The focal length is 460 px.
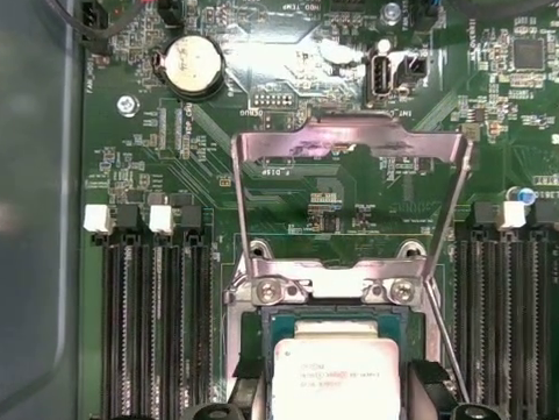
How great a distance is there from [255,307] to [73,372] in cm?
6.7

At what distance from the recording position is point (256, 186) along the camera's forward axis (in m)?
0.17

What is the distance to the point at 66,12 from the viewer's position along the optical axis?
0.476 ft

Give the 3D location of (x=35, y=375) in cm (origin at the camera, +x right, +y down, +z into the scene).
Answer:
(-7.4, 5.0, 14.6)

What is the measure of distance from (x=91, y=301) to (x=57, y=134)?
0.191 feet

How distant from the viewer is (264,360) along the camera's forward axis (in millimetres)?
151

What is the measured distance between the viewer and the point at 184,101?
167mm

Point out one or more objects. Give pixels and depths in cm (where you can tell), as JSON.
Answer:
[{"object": "cpu", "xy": [336, 397], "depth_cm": 15.5}, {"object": "load plate", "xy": [348, 148]}]

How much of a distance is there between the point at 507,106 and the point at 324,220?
0.08 m

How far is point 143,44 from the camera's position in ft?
0.55

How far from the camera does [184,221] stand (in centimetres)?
15.0

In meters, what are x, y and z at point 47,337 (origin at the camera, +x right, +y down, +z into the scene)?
(-0.074, 0.041, 0.152)

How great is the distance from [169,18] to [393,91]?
84 millimetres

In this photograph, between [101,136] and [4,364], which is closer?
[4,364]

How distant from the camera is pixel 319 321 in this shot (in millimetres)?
159

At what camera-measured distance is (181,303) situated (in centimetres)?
16.4

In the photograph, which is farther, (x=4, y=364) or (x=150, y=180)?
(x=150, y=180)
